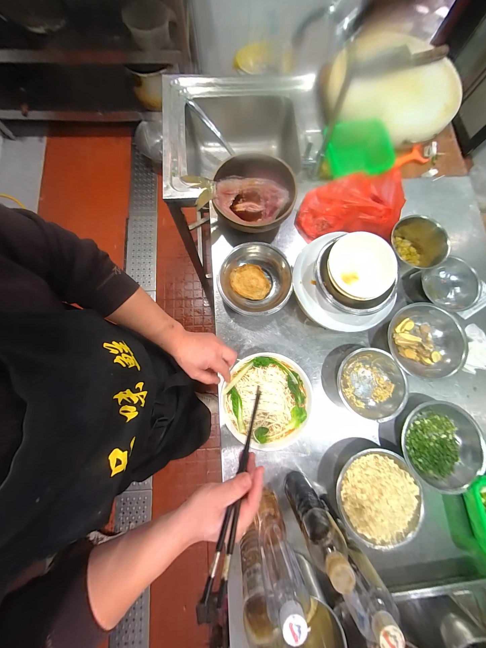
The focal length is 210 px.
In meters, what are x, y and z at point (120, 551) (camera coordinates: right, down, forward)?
(-0.159, 0.295, 0.279)

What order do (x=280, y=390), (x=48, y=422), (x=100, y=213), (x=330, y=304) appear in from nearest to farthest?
(x=48, y=422) → (x=280, y=390) → (x=330, y=304) → (x=100, y=213)

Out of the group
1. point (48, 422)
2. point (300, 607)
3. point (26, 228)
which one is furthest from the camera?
point (300, 607)

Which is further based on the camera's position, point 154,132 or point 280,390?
point 154,132

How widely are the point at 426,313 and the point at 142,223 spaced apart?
1649 millimetres

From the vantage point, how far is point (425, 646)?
40.4cm

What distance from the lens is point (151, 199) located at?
5.054 feet

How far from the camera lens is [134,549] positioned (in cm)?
27.6

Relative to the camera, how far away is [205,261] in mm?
1503

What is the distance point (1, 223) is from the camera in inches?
8.56

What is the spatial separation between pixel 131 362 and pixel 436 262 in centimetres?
68.5

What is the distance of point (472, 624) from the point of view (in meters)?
0.409

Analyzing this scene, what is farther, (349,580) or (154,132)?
(154,132)

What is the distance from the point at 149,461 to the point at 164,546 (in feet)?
0.404

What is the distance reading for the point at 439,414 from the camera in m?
0.528

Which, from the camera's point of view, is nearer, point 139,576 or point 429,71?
point 139,576

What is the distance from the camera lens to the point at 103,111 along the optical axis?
1429mm

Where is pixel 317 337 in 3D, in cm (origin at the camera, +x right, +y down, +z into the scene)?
(19.8, 3.6, 57.0)

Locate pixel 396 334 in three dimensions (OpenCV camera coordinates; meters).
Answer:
(0.398, 0.028, 0.557)

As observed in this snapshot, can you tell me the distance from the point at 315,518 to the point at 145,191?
1917mm

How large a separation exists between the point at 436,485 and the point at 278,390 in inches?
16.23

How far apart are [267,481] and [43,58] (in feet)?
7.491

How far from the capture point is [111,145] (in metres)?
1.548
